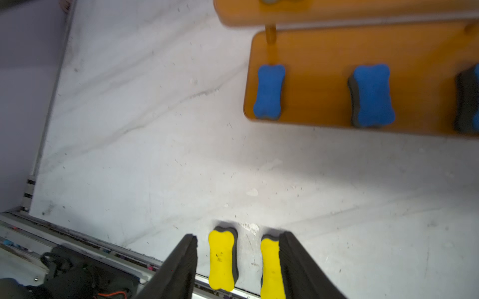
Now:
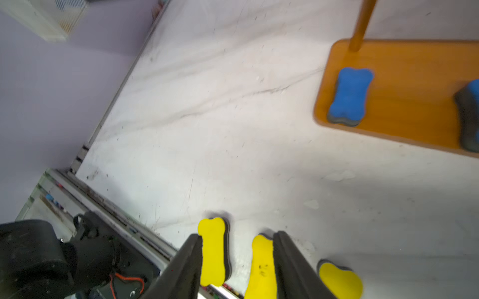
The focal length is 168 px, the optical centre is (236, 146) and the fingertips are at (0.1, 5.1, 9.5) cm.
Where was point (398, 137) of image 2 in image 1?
[310, 123]
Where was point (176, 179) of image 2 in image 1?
[134, 196]
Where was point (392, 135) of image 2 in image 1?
[305, 123]
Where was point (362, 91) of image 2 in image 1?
[277, 88]
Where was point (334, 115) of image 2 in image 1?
[257, 114]
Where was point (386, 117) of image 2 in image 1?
[300, 106]
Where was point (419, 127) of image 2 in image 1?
[324, 112]
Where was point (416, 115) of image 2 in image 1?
[321, 101]
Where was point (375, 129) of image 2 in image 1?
[293, 119]
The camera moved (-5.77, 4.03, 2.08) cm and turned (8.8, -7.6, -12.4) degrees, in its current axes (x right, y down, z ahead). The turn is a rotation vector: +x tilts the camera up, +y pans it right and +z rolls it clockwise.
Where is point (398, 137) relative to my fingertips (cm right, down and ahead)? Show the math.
In image 1: (310, 123)
Lens distortion: small
With the camera's turn undone = (310, 123) rotated by (-8.8, 7.6, 12.4) degrees = (339, 168)
Shift in x = 339 - 398 = -59 px
Pixels from centre = 339 - 236 = 103 px
Depth = (focal length * move right - pixels from centre * move ahead) / shift = (168 * (-5.77) - 103 * 2.08) / (-59) = (-969.36 - 214.24) / (-59) = -1183.6 / (-59) = 20.1 cm
Right of the camera = (x - centre x) * depth / focal length = (398 - 236) * 20.1 / 168 = 19.4 cm
Down from the camera = (y - centre y) * depth / focal length = (137 - 146) * 20.1 / 168 = -1.1 cm
Offset = (right, down, depth) - fingertips = (19.4, -1.1, 20.1) - (0.1, 5.1, 9.5) = (19.3, -6.2, 10.6) cm
Between the fingers? no
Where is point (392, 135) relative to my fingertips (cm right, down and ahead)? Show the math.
In image 1: (305, 123)
Lens distortion: small
With the camera's turn undone = (305, 123) rotated by (-8.8, 7.6, 12.4) degrees = (333, 167)
Shift in x = 333 - 392 = -59 px
Pixels from centre = 333 - 236 = 97 px
Depth = (focal length * move right - pixels from centre * move ahead) / shift = (168 * (-5.77) - 97 * 2.08) / (-59) = (-969.36 - 201.76) / (-59) = -1171.12 / (-59) = 19.8 cm
Right of the camera ≈ 18.4 cm
Down from the camera ≈ -1.1 cm
Offset = (right, down, depth) - fingertips = (18.4, -1.1, 19.8) - (0.1, 5.1, 9.5) = (18.3, -6.2, 10.3) cm
Between the fingers? no
